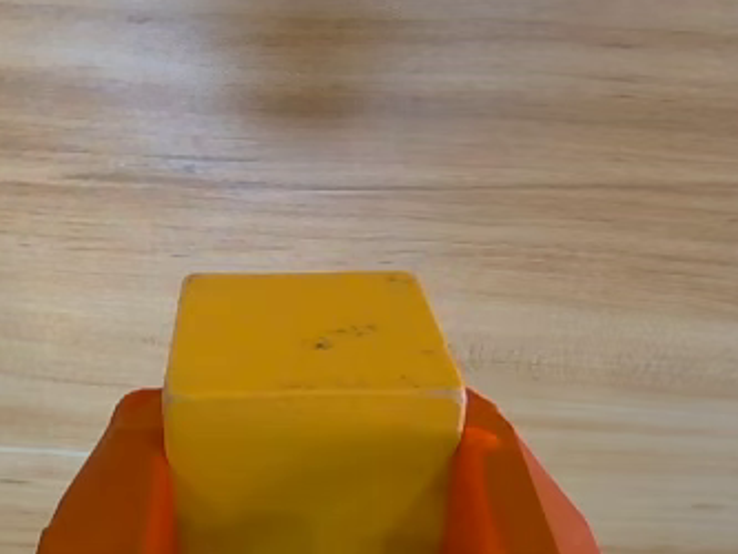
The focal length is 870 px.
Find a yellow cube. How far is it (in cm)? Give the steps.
Position in the image: (313, 393)
Endpoints: (167, 442), (457, 442)
Span in the image = 457 - 167 = 290 px
Physical span ≈ 4.0 cm
Depth = focal length · physical span / span in the image = 870 · 4.0 / 290 = 12.0 cm
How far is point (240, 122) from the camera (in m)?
0.225
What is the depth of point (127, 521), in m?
0.109
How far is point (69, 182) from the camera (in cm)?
23.5
